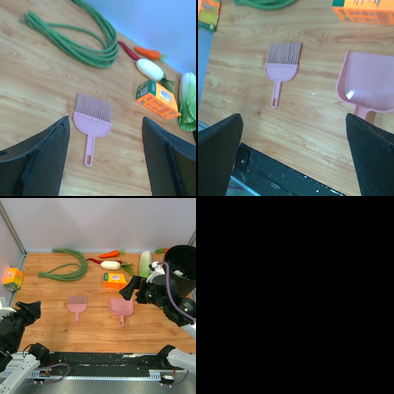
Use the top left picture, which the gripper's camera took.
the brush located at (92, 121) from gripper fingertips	35.6 cm
